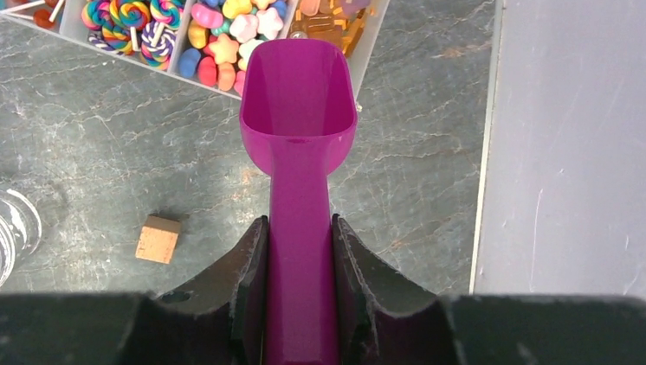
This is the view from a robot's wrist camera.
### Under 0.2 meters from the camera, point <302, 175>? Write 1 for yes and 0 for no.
1

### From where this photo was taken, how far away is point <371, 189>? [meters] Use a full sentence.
In this image, the depth of point <371, 189> is roughly 0.397 meters.

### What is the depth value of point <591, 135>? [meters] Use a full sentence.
Relative to the camera, point <591, 135> sits at a depth of 0.350 meters.

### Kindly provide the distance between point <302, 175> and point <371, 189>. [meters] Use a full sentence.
Point <371, 189> lies at a distance from point <302, 175> of about 0.272 meters.

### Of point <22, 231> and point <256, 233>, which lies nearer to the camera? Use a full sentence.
Point <22, 231> and point <256, 233> differ in depth, and the closer of them is point <256, 233>.

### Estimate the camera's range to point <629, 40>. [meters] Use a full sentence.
In camera coordinates, point <629, 40> has a depth of 0.311 meters.

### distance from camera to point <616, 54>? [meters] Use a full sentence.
Seen from the camera, point <616, 54> lies at a depth of 0.323 meters.

